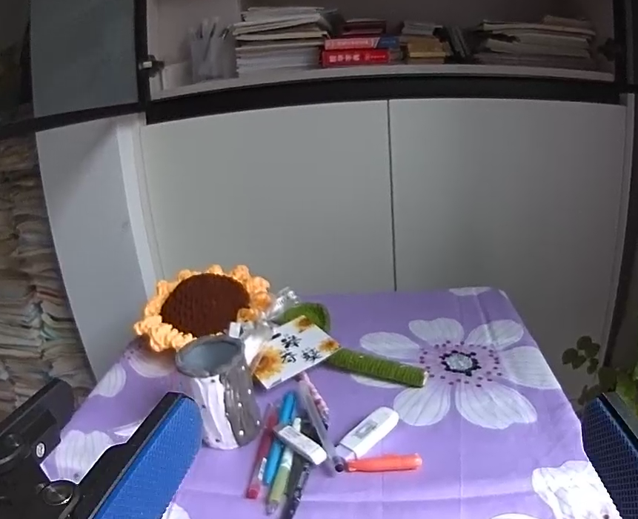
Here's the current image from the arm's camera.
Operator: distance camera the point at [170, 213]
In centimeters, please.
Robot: Maybe 96.4 centimeters.
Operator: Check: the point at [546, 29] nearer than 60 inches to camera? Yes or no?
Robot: yes
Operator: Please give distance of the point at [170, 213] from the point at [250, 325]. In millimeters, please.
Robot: Approximately 479 millimeters.
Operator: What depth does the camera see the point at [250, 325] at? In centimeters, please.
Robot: Maybe 59.1 centimeters.
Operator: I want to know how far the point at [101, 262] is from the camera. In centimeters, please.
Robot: I'd estimate 94.7 centimeters.
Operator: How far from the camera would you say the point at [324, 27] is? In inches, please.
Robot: Roughly 34.3 inches from the viewpoint.
